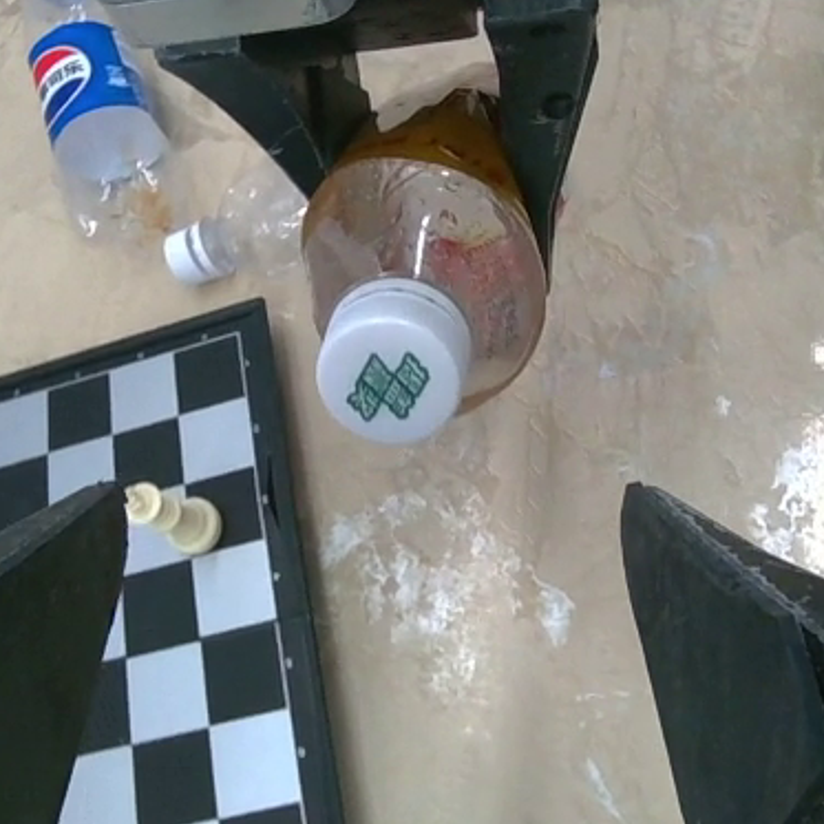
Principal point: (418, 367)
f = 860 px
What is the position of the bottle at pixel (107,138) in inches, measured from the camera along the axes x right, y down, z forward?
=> (-6.6, -4.9, 18.3)
